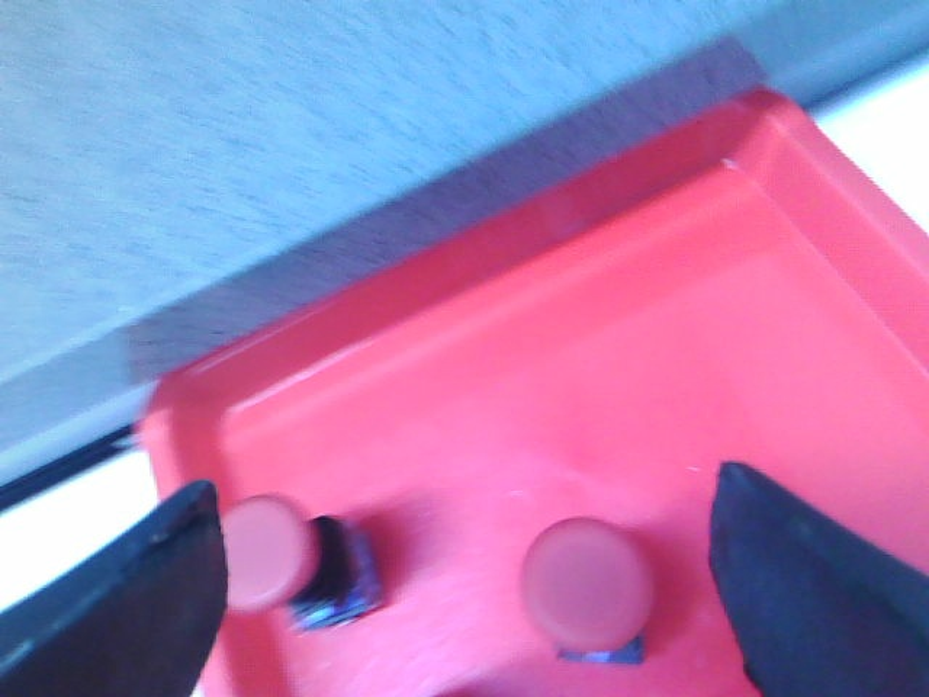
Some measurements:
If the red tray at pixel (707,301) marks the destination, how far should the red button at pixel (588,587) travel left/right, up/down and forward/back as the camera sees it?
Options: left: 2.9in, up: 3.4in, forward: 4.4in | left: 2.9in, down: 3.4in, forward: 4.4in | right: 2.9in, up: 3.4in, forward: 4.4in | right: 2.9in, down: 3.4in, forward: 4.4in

right: 2.9in, up: 3.4in, forward: 4.4in

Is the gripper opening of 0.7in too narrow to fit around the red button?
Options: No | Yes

Yes

